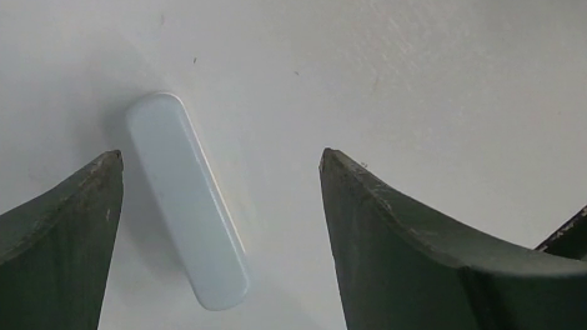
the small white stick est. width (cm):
3.1
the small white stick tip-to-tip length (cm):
10.8
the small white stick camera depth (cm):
23.6
